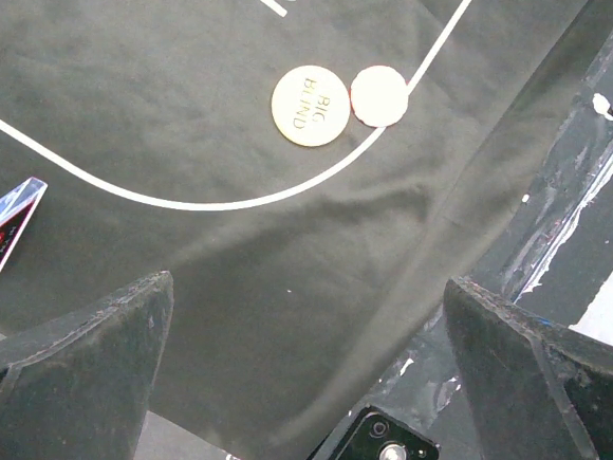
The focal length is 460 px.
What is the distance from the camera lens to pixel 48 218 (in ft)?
0.914

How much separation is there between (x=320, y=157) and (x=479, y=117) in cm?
11.6

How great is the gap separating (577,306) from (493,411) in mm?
287

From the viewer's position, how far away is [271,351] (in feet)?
1.017

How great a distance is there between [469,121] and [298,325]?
0.602ft

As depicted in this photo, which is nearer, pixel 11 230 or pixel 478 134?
pixel 11 230

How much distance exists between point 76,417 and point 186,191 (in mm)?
210

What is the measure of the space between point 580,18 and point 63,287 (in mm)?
396

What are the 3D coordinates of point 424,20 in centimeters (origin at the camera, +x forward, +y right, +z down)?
(30.2, 7.9, -14.0)

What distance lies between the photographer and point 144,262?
290 mm

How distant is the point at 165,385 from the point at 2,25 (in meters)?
0.238

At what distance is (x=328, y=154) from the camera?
0.301 meters

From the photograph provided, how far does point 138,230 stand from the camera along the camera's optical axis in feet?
0.945

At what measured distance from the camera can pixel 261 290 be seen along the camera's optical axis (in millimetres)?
304

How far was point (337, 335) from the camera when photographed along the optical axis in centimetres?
31.7

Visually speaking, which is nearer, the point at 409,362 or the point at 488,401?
the point at 488,401

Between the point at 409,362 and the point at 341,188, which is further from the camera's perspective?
the point at 409,362

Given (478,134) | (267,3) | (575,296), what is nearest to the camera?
(267,3)

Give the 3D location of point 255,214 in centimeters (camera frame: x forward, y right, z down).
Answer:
(29.9, -3.3, -1.0)

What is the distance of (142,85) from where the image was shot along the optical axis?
0.279 metres

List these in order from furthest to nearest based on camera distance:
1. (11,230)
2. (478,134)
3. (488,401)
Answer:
(478,134) > (11,230) > (488,401)

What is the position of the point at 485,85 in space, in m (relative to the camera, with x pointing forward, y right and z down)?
(0.314, 0.124, -0.100)

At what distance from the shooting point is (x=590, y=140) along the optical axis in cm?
33.3
